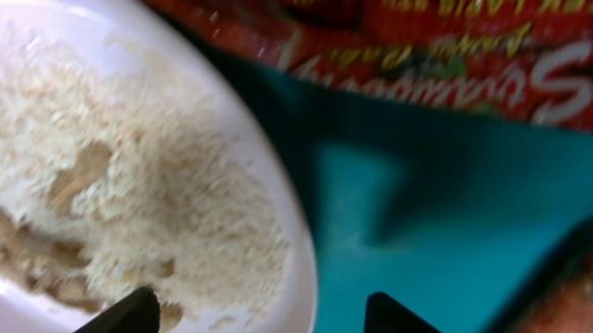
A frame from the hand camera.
EE-frame delta to the red wrapper near column 491, row 57 (cm; count right and down and forward as positive):
[4.4, -6.7, -0.4]
